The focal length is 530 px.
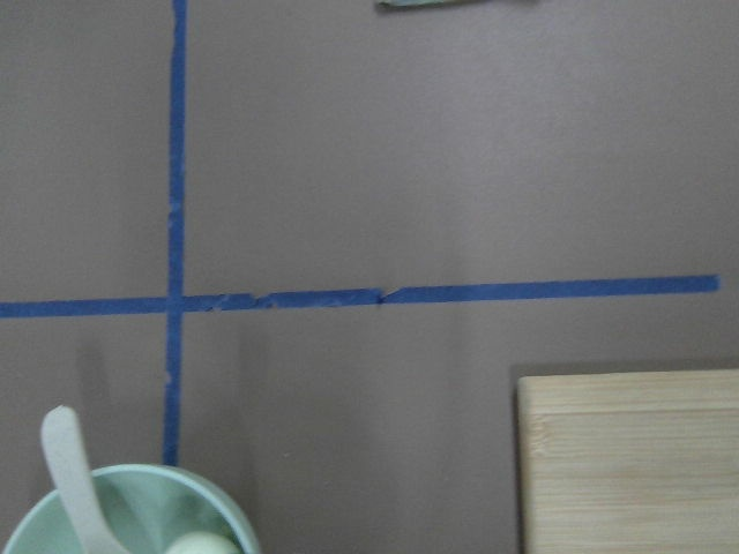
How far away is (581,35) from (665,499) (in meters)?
0.28

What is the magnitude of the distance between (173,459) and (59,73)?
264mm

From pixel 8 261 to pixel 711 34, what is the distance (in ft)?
1.52

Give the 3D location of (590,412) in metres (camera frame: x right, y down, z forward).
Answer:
(0.120, 0.075, 0.292)

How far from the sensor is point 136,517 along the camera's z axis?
0.977 feet

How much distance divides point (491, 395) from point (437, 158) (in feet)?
0.48

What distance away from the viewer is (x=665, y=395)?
290mm

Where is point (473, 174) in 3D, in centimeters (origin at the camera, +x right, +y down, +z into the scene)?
(6.3, -6.2, 32.8)

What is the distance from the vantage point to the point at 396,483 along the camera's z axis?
30.9cm

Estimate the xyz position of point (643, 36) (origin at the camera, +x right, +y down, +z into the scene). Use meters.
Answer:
(0.170, -0.149, 0.331)

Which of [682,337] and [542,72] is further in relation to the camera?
[542,72]

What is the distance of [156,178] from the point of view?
1.119 ft

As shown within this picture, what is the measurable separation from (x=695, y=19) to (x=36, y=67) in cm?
42.8

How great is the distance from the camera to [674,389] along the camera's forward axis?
290 mm

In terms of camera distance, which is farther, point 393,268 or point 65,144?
point 65,144

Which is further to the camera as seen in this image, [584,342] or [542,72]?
[542,72]

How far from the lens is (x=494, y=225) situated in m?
0.32

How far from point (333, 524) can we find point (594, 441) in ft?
0.51

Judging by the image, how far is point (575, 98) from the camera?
0.33 meters

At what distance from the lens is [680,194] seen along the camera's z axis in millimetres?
318

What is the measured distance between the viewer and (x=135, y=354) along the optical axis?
1.076 feet
